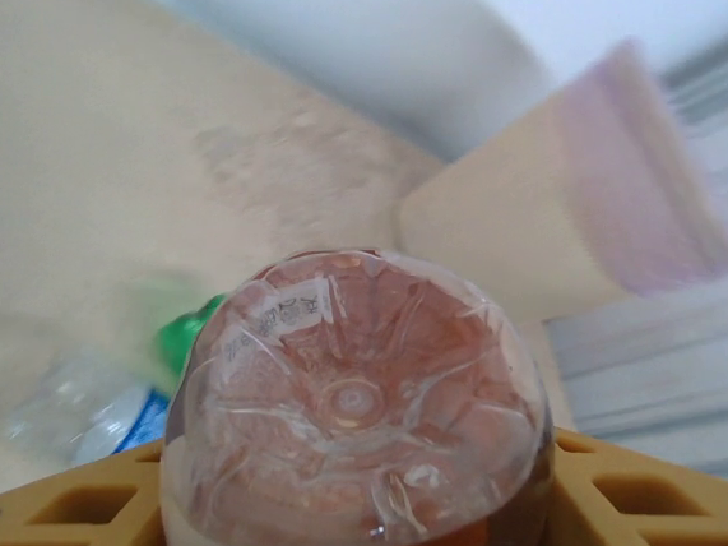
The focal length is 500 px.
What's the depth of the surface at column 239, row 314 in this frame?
3.0 in
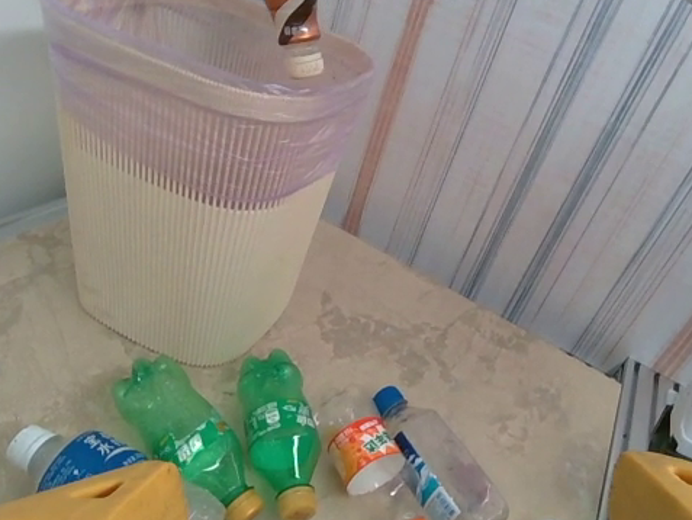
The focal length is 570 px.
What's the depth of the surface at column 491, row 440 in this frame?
23.6 in
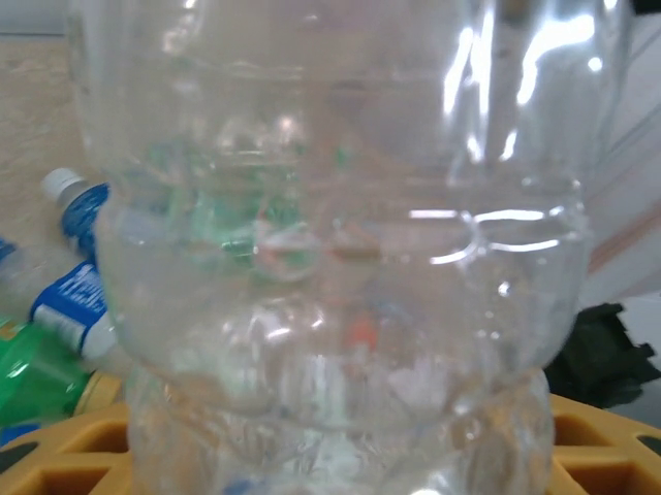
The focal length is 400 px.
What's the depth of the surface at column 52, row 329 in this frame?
10.3 in
